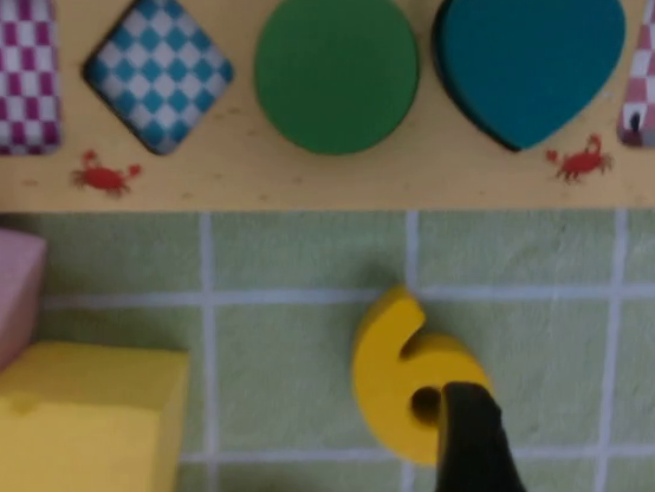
What's the distance from my viewpoint to the yellow cube located at column 71, row 437?
Somewhere near 0.139 m.

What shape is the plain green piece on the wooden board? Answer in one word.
Circle

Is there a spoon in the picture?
No, there is no spoon in the picture.

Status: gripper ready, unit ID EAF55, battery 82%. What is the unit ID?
The unit ID is EAF55.

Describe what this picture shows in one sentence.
A wooden board with colourful shapes and small red crabs lies on a green surface with pale grid lines, alongside a yellow number six, a yellow block and part of a pink block.

